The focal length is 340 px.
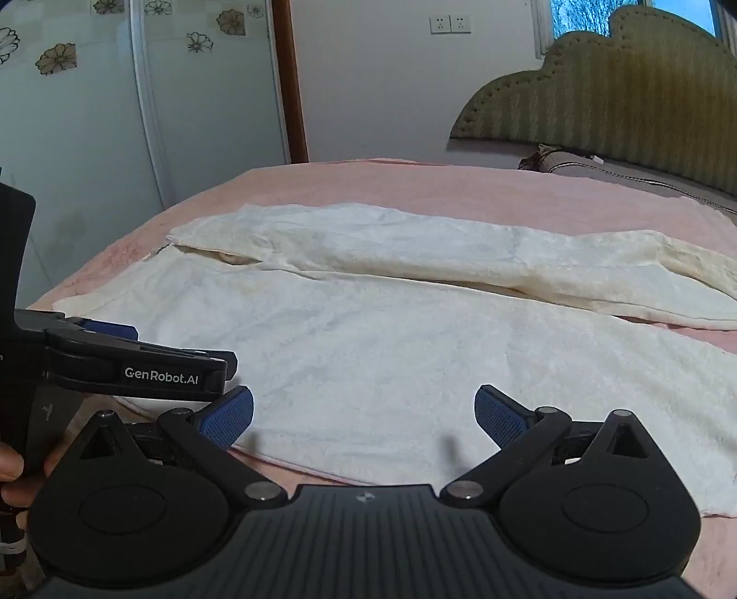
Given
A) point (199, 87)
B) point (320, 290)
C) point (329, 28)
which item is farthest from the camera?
point (329, 28)

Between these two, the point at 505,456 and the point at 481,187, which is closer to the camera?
the point at 505,456

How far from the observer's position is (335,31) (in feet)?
4.076

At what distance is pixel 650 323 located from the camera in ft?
0.798

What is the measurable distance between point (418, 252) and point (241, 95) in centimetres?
138.4

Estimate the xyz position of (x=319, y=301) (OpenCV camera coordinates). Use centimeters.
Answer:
(-4.1, -1.1, 31.3)

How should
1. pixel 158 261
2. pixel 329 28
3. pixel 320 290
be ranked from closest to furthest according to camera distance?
pixel 320 290, pixel 158 261, pixel 329 28

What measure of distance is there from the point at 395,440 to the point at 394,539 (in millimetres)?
154

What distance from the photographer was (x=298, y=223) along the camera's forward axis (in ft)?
1.351

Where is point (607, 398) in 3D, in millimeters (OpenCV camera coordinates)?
(171, 60, 194)

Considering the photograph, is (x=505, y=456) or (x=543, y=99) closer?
(x=505, y=456)

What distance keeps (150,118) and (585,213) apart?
4.017ft

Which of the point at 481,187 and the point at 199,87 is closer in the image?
the point at 481,187

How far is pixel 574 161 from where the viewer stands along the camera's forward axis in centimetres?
100.3

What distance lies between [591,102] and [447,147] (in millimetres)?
706

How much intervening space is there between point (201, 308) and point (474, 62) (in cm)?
148.9

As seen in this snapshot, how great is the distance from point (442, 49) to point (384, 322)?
4.880 feet

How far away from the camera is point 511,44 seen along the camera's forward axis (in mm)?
1027

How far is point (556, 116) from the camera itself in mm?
1093

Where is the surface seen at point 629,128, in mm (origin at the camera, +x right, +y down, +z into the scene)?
(1098, -768, 959)

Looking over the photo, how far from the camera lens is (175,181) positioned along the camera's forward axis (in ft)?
3.368

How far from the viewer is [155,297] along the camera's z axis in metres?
0.356

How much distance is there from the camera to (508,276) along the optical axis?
28.2cm
